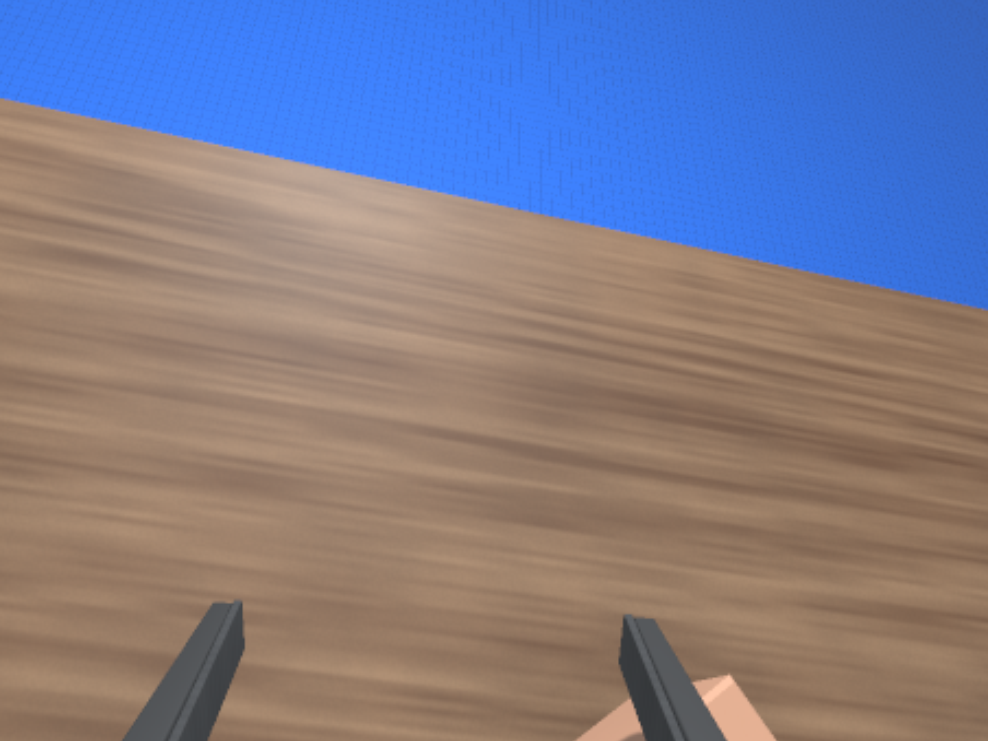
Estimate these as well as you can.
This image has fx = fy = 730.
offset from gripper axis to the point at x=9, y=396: 10.1 cm left, then 3.2 cm up.
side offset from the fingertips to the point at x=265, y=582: 3.8 cm left.
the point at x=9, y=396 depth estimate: 17.4 cm.
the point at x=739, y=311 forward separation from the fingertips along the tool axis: 11.8 cm.
